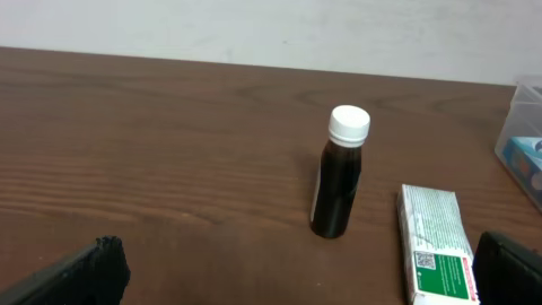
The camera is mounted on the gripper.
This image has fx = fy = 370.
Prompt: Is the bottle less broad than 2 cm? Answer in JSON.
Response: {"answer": false}

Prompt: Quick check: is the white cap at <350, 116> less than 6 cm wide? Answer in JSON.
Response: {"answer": true}

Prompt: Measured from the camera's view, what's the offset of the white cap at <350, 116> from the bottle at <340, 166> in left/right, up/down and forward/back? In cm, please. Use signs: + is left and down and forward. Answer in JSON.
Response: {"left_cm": -0.6, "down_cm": -3.8, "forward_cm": -1.0}

